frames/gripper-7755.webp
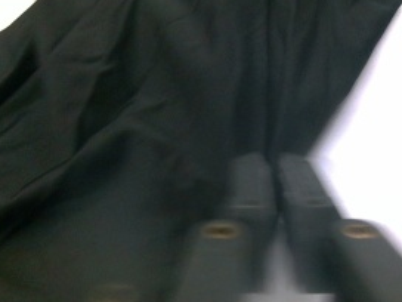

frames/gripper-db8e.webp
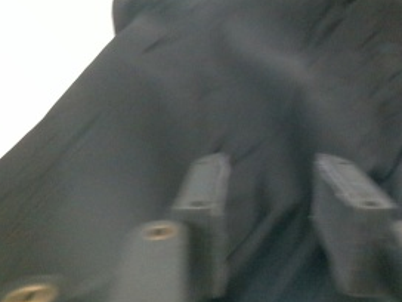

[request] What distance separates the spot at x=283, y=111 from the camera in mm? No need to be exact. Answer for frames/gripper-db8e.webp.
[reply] about 190 mm
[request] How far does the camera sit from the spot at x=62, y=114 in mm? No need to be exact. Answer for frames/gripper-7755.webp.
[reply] about 163 mm
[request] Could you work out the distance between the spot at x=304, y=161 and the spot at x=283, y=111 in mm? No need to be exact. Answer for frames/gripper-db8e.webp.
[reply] about 36 mm
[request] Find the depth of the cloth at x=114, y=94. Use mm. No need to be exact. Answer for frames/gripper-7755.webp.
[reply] about 167 mm
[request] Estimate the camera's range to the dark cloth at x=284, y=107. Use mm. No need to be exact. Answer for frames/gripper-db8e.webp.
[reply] about 191 mm
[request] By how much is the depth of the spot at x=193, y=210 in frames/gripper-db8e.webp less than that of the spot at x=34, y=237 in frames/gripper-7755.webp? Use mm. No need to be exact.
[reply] 59 mm
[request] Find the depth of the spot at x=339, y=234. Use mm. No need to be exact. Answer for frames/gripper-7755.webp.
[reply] about 65 mm
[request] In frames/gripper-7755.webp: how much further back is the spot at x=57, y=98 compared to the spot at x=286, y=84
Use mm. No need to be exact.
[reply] about 35 mm
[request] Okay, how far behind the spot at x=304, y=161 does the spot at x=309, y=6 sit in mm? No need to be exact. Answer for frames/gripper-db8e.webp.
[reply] about 48 mm
